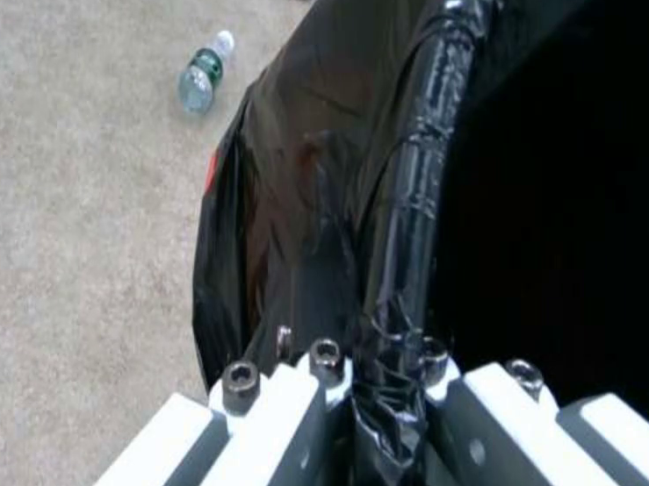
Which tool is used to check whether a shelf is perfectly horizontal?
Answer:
A spirit level
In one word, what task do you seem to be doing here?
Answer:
Bagging
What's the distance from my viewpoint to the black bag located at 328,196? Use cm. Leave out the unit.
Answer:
11.8
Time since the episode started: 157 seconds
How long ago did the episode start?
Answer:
157 seconds ago
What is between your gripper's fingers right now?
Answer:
Shiny black plastic, bunched along a rim, is between the fingers.
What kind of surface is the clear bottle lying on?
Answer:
It is lying on a light beige, carpet-like floor.
